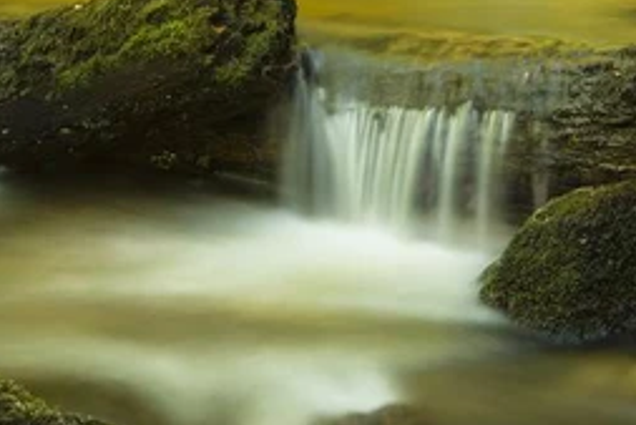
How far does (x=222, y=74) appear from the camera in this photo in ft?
15.7

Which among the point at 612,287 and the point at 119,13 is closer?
the point at 612,287

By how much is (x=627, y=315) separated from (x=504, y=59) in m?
1.47

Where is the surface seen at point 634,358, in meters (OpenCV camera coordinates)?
(1.08, 0.49, 3.81)

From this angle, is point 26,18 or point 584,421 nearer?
point 584,421

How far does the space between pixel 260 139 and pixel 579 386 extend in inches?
83.2

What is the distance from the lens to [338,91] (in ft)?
16.9

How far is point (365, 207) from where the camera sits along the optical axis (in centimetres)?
507

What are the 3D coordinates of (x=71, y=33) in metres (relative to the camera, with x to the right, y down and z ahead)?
(-1.21, -0.88, 4.97)

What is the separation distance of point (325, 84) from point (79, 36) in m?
1.25

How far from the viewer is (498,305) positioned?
4.16 metres

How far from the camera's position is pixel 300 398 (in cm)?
355

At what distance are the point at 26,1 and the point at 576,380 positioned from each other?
163 inches

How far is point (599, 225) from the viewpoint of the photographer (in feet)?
12.8

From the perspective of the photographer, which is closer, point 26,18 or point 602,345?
point 602,345

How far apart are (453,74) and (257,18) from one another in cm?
96

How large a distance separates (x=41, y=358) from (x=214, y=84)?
166 cm

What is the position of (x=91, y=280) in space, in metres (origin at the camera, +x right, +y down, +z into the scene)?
(-0.97, 0.29, 4.41)

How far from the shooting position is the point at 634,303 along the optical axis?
3.95 m

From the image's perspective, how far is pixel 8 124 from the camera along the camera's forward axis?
16.8 feet

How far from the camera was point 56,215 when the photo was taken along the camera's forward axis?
4.97 meters
